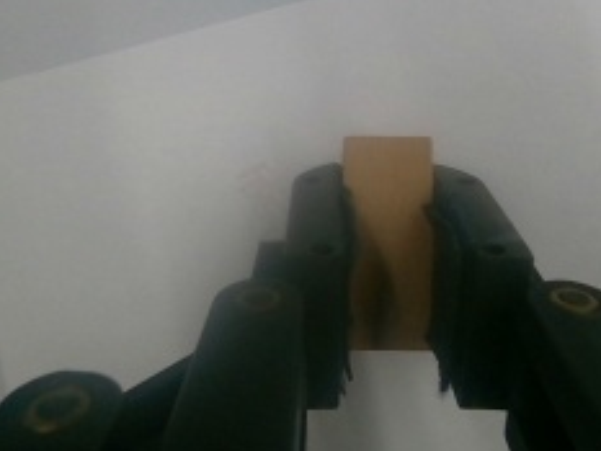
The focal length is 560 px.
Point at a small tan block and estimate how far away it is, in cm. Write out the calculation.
Location: (385, 238)
Endpoints: (388, 137), (388, 349)
Size in pixels = 349 - 137 = 212 px
True size ≈ 3.6 cm
Distance from the camera = focal length * true size / size in pixels = 560 * 3.6 / 212 = 9.5 cm
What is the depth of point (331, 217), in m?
0.085
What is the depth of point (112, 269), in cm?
11.0
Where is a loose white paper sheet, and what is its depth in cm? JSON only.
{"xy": [112, 186], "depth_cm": 11.2}
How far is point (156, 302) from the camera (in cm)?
10.9
